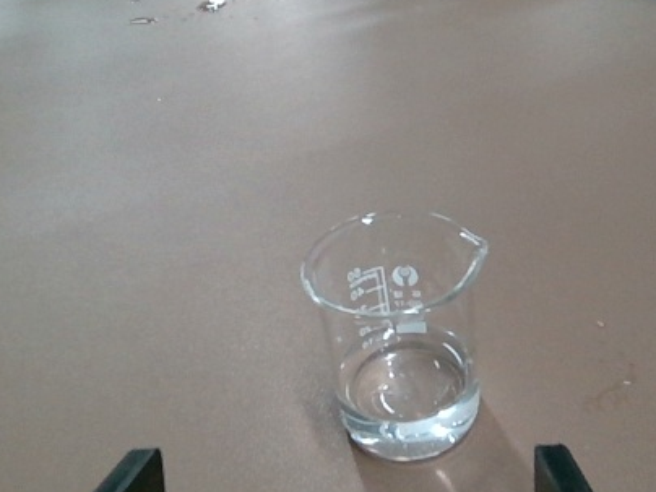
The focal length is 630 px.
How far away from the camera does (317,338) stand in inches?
9.31

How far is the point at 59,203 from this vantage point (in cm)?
36.4

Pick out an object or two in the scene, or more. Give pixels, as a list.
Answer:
- small clear glass beaker (395,336)

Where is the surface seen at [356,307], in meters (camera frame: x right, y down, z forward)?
(0.010, 0.021, 0.220)

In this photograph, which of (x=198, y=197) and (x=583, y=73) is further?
(x=583, y=73)

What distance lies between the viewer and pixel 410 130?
14.50 inches

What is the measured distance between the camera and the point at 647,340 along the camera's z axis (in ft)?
0.674

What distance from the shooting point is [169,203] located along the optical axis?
34.3 centimetres

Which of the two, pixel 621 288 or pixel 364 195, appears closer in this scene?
pixel 621 288

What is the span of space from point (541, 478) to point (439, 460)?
0.049 meters

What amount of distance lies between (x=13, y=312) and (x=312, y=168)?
0.523ft

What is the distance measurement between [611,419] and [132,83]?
1.502ft

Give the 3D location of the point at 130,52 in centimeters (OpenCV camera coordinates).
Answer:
(-18.3, -18.1, 60.0)

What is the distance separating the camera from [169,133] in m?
0.423

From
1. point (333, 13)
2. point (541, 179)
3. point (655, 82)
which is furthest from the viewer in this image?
point (333, 13)

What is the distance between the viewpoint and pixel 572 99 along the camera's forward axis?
1.211ft

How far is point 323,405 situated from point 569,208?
5.76 inches

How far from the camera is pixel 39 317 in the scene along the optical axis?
27.8 centimetres
